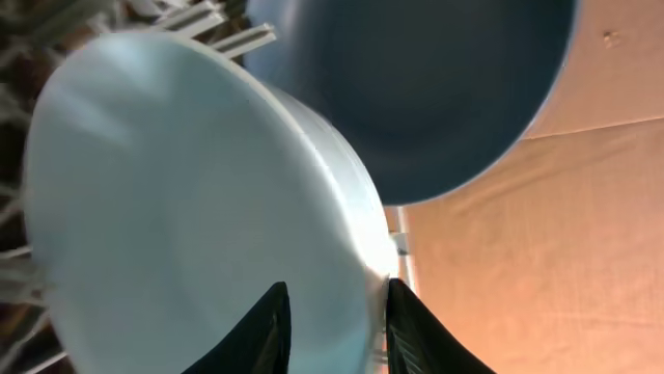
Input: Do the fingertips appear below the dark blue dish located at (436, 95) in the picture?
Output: yes
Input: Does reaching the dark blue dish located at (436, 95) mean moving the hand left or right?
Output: right
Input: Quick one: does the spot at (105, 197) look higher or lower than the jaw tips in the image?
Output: higher
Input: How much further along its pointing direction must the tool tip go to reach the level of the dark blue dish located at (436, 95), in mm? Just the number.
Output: 154
